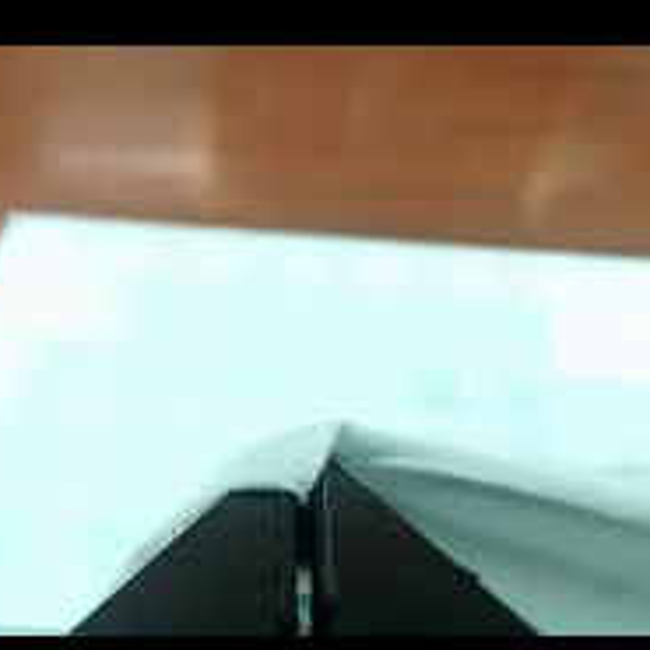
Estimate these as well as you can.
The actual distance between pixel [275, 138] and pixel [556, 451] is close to 41 cm.
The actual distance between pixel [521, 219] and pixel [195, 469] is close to 39 cm.
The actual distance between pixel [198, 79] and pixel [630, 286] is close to 48 cm.
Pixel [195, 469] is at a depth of 63 cm.
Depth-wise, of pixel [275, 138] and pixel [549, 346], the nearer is pixel [549, 346].
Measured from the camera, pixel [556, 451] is 66 cm away.
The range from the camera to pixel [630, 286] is 76 cm.
